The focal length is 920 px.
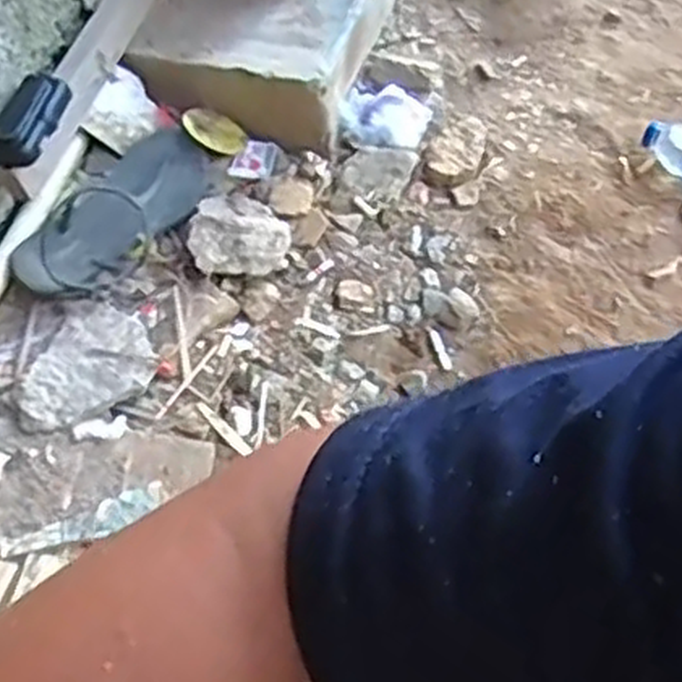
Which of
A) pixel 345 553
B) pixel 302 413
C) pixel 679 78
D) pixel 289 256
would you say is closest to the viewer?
pixel 345 553

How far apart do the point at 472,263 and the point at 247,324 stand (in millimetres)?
246

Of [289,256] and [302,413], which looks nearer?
[302,413]

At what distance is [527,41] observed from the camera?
1.14 m

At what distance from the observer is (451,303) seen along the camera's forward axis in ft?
3.08

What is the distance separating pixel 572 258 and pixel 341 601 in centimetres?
79.3

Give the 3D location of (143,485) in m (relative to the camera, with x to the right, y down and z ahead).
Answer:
(-0.173, 0.126, 0.831)

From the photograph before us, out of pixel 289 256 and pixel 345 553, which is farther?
pixel 289 256

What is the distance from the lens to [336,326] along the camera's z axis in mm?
933

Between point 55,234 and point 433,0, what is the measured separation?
0.59 m

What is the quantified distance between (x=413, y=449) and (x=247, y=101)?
834 millimetres

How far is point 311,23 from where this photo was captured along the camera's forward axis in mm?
995

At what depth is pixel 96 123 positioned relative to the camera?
3.221ft

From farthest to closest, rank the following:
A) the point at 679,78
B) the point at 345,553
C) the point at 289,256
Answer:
the point at 679,78 → the point at 289,256 → the point at 345,553

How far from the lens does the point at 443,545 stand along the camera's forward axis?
21.3 centimetres

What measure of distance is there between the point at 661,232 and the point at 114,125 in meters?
0.61

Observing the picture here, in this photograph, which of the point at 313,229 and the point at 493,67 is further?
the point at 493,67

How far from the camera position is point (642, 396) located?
0.660 ft

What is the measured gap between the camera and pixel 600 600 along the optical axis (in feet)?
0.61

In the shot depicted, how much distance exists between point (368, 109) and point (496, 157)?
158mm

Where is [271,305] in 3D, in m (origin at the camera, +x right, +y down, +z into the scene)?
(-0.071, -0.037, 0.947)

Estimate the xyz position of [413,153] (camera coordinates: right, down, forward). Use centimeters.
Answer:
(8.2, -21.2, 102.2)

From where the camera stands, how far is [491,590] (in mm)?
203
